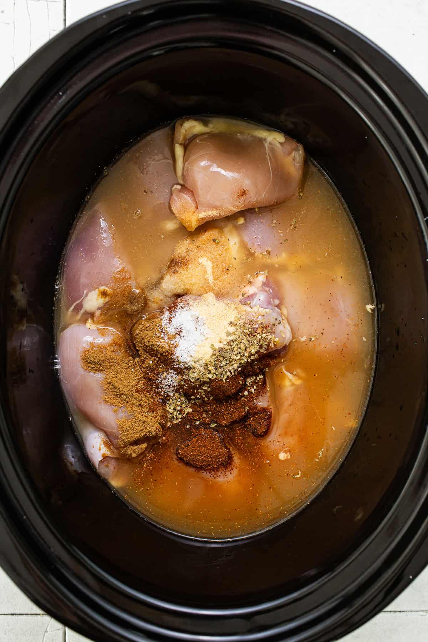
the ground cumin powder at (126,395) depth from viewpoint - 42 centimeters
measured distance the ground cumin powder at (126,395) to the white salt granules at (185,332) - 5 centimeters
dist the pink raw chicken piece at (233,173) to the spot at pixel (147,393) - 14 centimeters
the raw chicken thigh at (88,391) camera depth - 42 centimeters
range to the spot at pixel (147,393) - 42 centimeters
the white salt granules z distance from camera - 40 centimeters
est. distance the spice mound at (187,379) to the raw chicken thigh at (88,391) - 6 centimeters
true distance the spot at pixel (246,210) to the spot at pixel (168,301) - 7 centimeters
